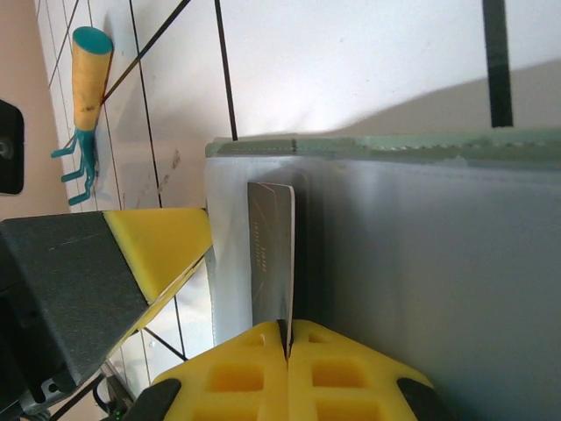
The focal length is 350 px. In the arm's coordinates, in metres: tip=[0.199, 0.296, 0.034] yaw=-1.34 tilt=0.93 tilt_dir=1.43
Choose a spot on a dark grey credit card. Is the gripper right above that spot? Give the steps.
Dark grey credit card: at (272, 254)
Spot straight below the gripper: (324, 325)
Offset right in the picture ~ -0.013 m
Offset up in the picture ~ 0.020 m
Picture right, in the arm's axes = (cos(yaw), sin(yaw)) = (cos(-1.34), sin(-1.34)) = (0.229, -0.973)
Picture up, in the arm's axes = (-sin(yaw), cos(yaw)) = (0.973, 0.229)
Move = offset right * picture right + offset up * picture up = -0.013 * (0.229, -0.973) + 0.020 * (0.973, 0.229) = (0.016, 0.017) m
Target = tip + move = (0.199, 0.296) + (0.016, 0.017) = (0.215, 0.313) m
Length of the move = sqrt(0.016**2 + 0.017**2) = 0.023 m
Lined up (within 0.02 m)? 0.023 >= 0.02, so no
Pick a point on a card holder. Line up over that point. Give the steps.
Card holder: at (394, 146)
Spot straight below the gripper: (324, 325)
Offset right in the picture ~ 0.017 m
Offset up in the picture ~ 0.051 m
Picture right, in the arm's axes = (cos(yaw), sin(yaw)) = (cos(-1.34), sin(-1.34)) = (0.229, -0.973)
Picture up, in the arm's axes = (-sin(yaw), cos(yaw)) = (0.973, 0.229)
Move = offset right * picture right + offset up * picture up = 0.017 * (0.229, -0.973) + 0.051 * (0.973, 0.229) = (0.054, -0.005) m
Target = tip + move = (0.199, 0.296) + (0.054, -0.005) = (0.253, 0.291) m
Length of the move = sqrt(0.054**2 + (-0.005)**2) = 0.054 m
Lined up to begin with (within 0.02 m)? 0.054 >= 0.02, so no
